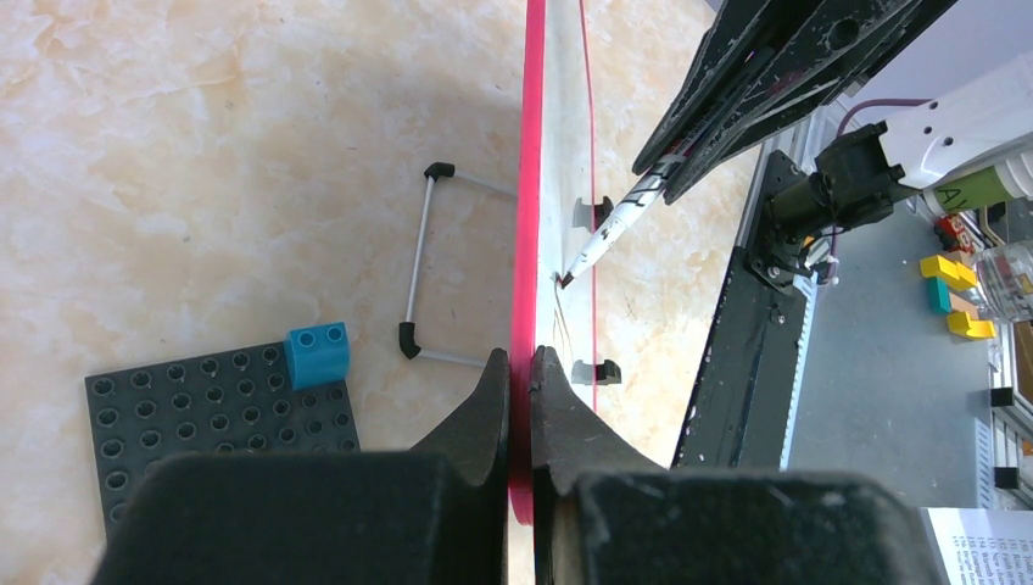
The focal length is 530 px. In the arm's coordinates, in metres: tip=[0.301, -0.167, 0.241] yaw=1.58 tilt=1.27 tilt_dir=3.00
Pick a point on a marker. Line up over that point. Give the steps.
Marker: pixel (651, 185)
Spot straight below the gripper: (371, 434)
Offset right in the image: about 0.060 m
Offset up in the image: about 0.079 m
Image right, in the arm's axes = (cos(yaw), sin(yaw)) = (cos(1.58), sin(1.58)) = (-0.009, 1.000)
Image up, in the arm's axes = (-sin(yaw), cos(yaw)) = (-1.000, -0.009)
Move = offset right * image right + offset up * image up = 0.060 * (-0.009, 1.000) + 0.079 * (-1.000, -0.009) = (-0.080, 0.059) m
Target = tip + move = (0.301, -0.167) + (-0.080, 0.059) = (0.221, -0.108) m
Distance to move = sqrt((-0.080)^2 + 0.059^2) = 0.099 m
Already lined up (within 0.02 m)? 0.099 >= 0.02, so no
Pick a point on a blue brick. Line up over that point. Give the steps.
Blue brick: pixel (317, 347)
Spot straight below the gripper: (371, 434)
Offset right in the image: about -0.044 m
Offset up in the image: about 0.041 m
Image right, in the arm's axes = (cos(yaw), sin(yaw)) = (cos(1.58), sin(1.58)) = (-0.009, 1.000)
Image up, in the arm's axes = (-sin(yaw), cos(yaw)) = (-1.000, -0.009)
Move = offset right * image right + offset up * image up = -0.044 * (-0.009, 1.000) + 0.041 * (-1.000, -0.009) = (-0.041, -0.044) m
Target = tip + move = (0.301, -0.167) + (-0.041, -0.044) = (0.260, -0.211) m
Distance to move = sqrt((-0.041)^2 + (-0.044)^2) = 0.060 m
Already lined up (within 0.02 m)? 0.060 >= 0.02, so no
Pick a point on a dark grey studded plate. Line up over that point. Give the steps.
Dark grey studded plate: pixel (213, 402)
Spot straight below the gripper: (371, 434)
Offset right in the image: about -0.092 m
Offset up in the image: about 0.011 m
Image right, in the arm's axes = (cos(yaw), sin(yaw)) = (cos(1.58), sin(1.58)) = (-0.009, 1.000)
Image up, in the arm's axes = (-sin(yaw), cos(yaw)) = (-1.000, -0.009)
Move = offset right * image right + offset up * image up = -0.092 * (-0.009, 1.000) + 0.011 * (-1.000, -0.009) = (-0.010, -0.092) m
Target = tip + move = (0.301, -0.167) + (-0.010, -0.092) = (0.291, -0.259) m
Distance to move = sqrt((-0.010)^2 + (-0.092)^2) = 0.093 m
Already lined up (within 0.02 m)? 0.093 >= 0.02, so no
